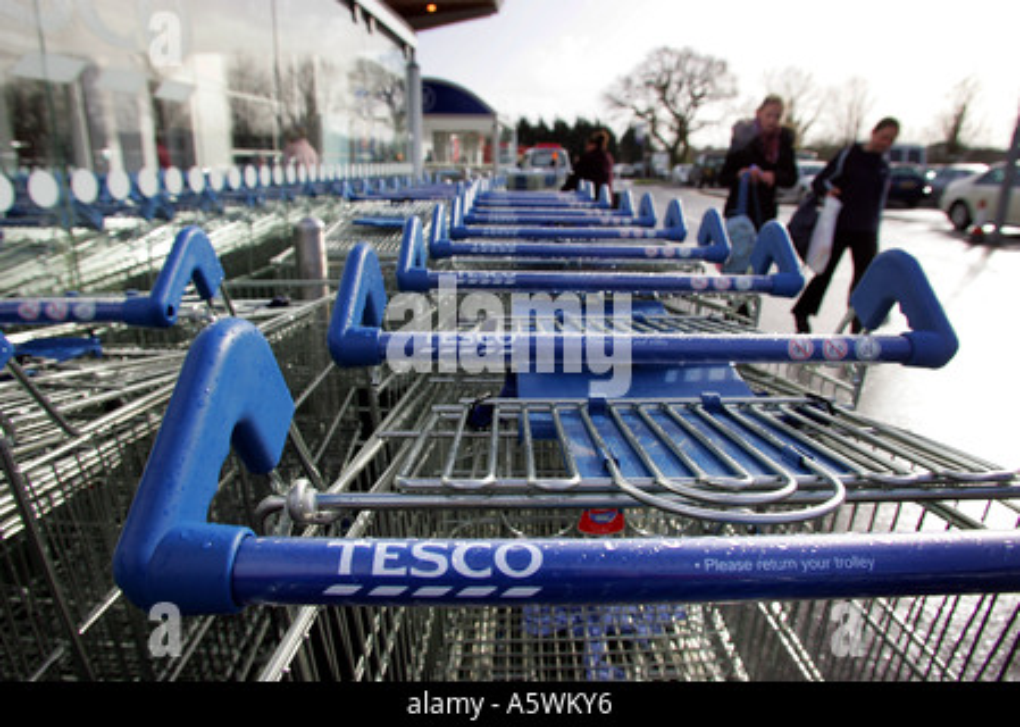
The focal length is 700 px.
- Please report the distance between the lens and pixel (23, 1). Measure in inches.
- ~159.3 in
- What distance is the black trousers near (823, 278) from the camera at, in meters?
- ~4.997 m
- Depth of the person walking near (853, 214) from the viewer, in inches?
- ~192.7 in
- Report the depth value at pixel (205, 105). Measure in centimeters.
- ~609.4 cm
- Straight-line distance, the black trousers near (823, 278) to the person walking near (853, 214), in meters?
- ~0.471 m
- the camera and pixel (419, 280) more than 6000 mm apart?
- no
